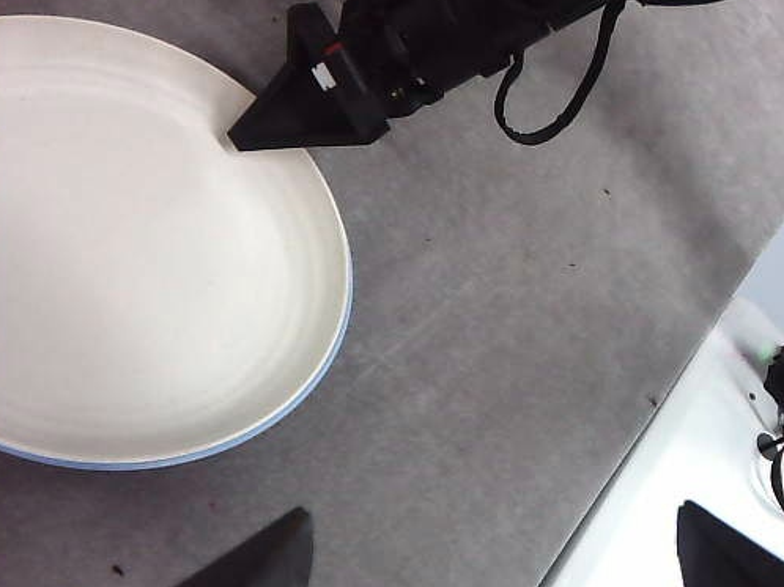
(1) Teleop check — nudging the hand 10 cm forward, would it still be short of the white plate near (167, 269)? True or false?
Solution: true
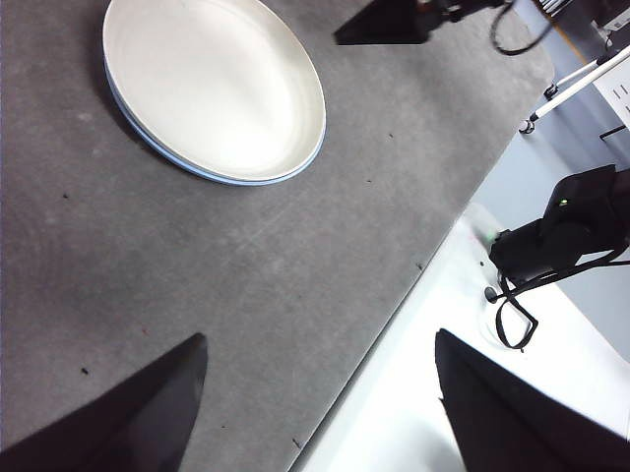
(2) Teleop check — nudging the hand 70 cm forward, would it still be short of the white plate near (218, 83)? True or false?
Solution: false
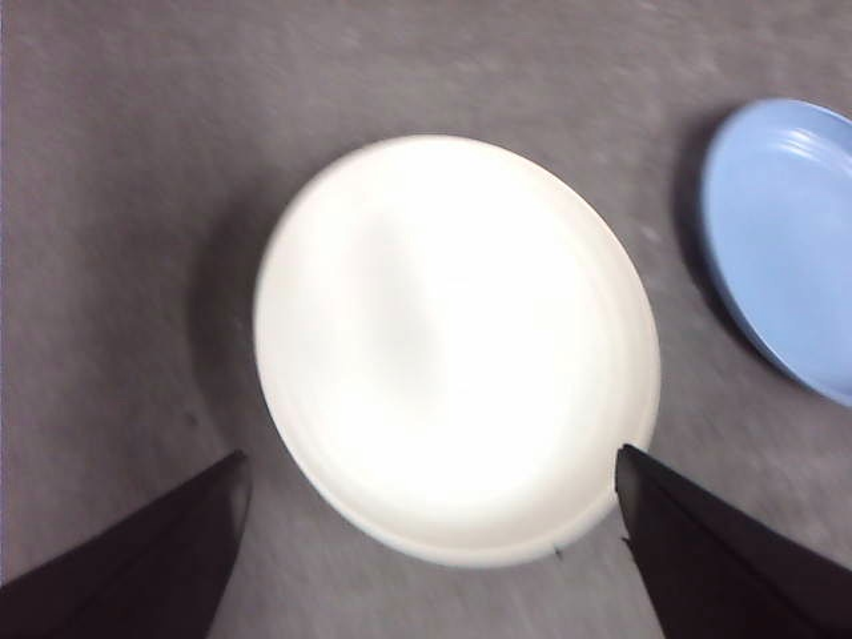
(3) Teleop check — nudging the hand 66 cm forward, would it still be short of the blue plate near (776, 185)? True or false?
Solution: false
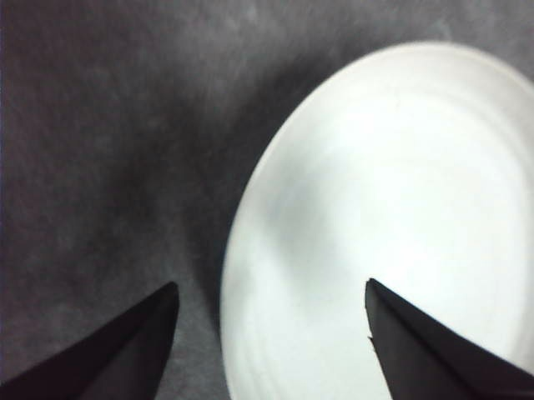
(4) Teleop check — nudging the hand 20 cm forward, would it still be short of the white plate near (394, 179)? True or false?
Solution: false
